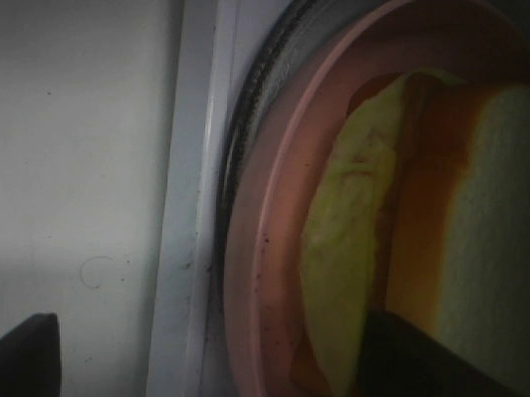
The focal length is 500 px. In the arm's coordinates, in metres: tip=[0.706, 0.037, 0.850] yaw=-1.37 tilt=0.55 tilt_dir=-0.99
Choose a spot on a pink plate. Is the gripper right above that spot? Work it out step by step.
Pink plate: pixel (462, 37)
Spot straight below the gripper: (82, 257)
Gap right in the image ~ 0.124 m
Gap up in the image ~ 0.088 m
Image right, in the arm's axes = (cos(yaw), sin(yaw)) = (cos(-1.37), sin(-1.37)) = (0.199, -0.980)
Image up, in the arm's axes = (-sin(yaw), cos(yaw)) = (0.980, 0.199)
Move = gap right * image right + gap up * image up = 0.124 * (0.199, -0.980) + 0.088 * (0.980, 0.199) = (0.111, -0.104) m
Target = tip + move = (0.706, 0.037) + (0.111, -0.104) = (0.817, -0.067) m
Length of the move = sqrt(0.111**2 + (-0.104)**2) = 0.152 m
Lined up (within 0.02 m)? 0.152 >= 0.02, so no
